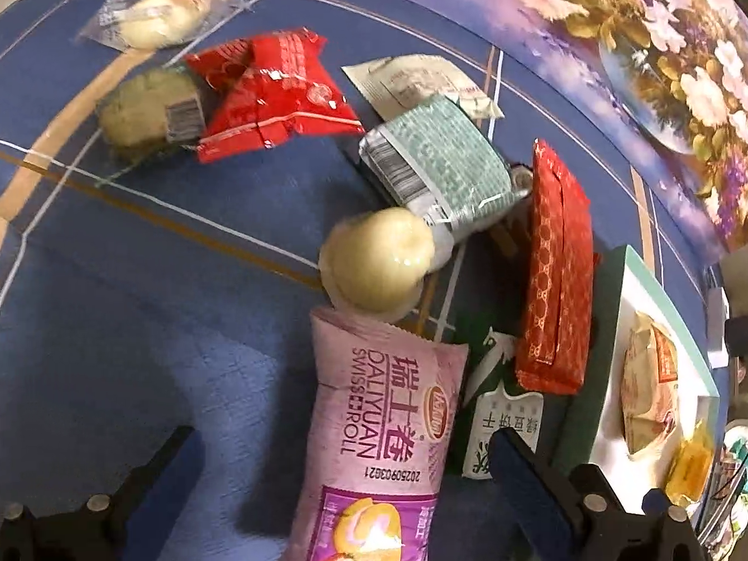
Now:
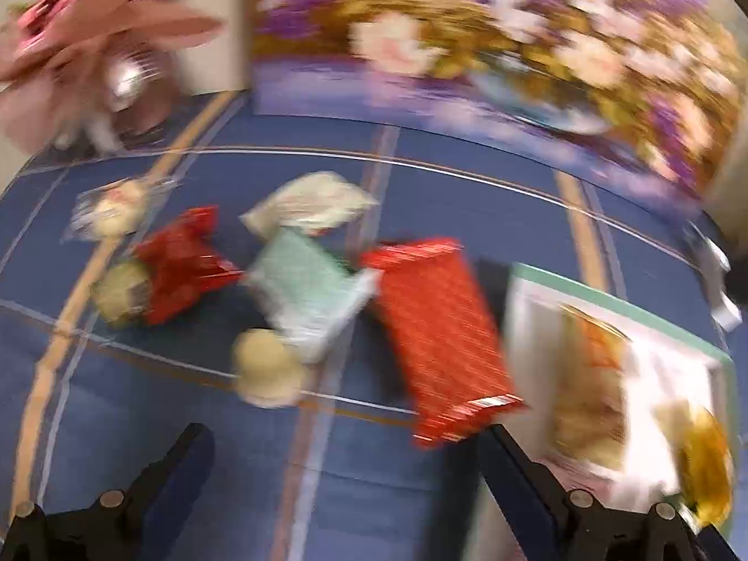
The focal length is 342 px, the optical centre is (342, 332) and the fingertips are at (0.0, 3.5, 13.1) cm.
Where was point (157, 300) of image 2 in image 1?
[220, 126]
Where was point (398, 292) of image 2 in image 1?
[551, 208]
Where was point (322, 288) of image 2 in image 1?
[487, 184]
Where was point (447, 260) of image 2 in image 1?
[578, 197]
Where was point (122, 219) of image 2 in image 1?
[168, 25]
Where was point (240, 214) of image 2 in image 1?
[344, 66]
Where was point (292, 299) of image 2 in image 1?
[445, 182]
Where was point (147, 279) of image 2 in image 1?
[198, 98]
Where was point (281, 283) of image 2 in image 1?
[432, 157]
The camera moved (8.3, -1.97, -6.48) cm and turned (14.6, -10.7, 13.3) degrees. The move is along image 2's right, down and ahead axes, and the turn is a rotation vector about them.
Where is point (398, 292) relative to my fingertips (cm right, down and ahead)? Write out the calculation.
In image 1: (551, 208)
Lens distortion: too large to triangulate
Estimated depth ~ 18.6 cm
Right of the camera = (x - centre x) * depth / focal length = (398 - 342) * 18.6 / 342 = 3.0 cm
Down from the camera = (y - centre y) * depth / focal length = (292 - 332) * 18.6 / 342 = -2.2 cm
From the fingertips = (right, down, depth) - fingertips = (3.0, -2.2, 18.6) - (0.0, 3.5, 13.1) = (3.0, -5.7, 5.5) cm
If I closed now, would that point be between the fingertips? no
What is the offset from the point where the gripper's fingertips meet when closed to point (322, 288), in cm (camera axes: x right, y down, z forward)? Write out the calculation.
In image 1: (487, 184)
Lens distortion: noticeable, but triangulation still works here
Without the rotation = (487, 184) rotated by (-14.6, 10.7, -13.3) degrees = (522, 234)
Disparity in x = 522 - 322 = 200 px
Pixels from centre = 522 - 342 = 180 px
Depth = (focal length * move right - pixels from centre * move ahead) / disparity = (342 * 8.3 - 180 * (-6.48)) / 200 = (2838.6 - (-1166.4)) / 200 = 4005 / 200 = 20.0 cm
Right of the camera = (x - centre x) * depth / focal length = (322 - 342) * 20.0 / 342 = -1.2 cm
Down from the camera = (y - centre y) * depth / focal length = (288 - 332) * 20.0 / 342 = -2.6 cm
From the fingertips = (right, down, depth) - fingertips = (-1.2, -2.6, 20.0) - (0.0, 3.5, 13.1) = (-1.2, -6.1, 6.9) cm
If I closed now, would that point be between the fingertips? no
